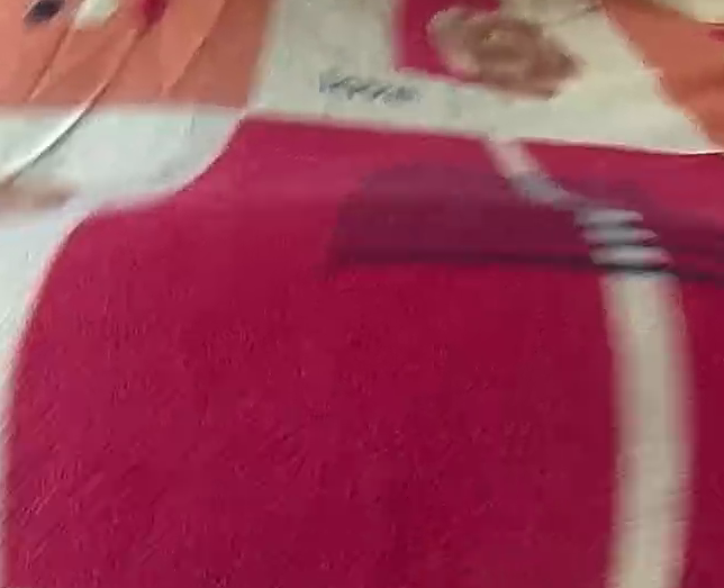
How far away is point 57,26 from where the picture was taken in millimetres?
439

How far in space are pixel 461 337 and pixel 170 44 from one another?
1.214 feet

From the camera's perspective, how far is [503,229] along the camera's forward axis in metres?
0.158

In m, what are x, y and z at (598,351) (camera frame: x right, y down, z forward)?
(0.047, 0.009, 0.133)

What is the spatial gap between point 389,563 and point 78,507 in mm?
63

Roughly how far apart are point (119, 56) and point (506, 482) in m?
0.399

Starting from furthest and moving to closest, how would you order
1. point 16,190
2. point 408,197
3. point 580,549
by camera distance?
point 16,190, point 408,197, point 580,549

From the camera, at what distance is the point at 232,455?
12.8 centimetres

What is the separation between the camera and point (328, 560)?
0.119 m

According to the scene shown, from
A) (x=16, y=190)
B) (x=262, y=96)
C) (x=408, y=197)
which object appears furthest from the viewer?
(x=262, y=96)

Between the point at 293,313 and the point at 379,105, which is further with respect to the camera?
the point at 379,105

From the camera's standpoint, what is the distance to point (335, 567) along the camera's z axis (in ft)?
0.389

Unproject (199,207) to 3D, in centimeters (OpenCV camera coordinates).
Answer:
(-4.1, -2.4, 18.0)

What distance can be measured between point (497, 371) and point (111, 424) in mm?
78

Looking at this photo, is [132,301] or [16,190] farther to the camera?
[16,190]

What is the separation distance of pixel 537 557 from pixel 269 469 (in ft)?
0.174

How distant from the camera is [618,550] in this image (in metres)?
0.117

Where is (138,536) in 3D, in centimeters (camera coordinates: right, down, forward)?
(-4.3, 4.6, 12.3)

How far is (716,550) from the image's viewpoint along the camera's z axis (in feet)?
0.379

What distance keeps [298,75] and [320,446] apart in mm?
336

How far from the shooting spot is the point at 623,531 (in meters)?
0.118

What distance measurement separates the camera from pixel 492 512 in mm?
121

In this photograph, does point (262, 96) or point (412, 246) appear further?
point (262, 96)
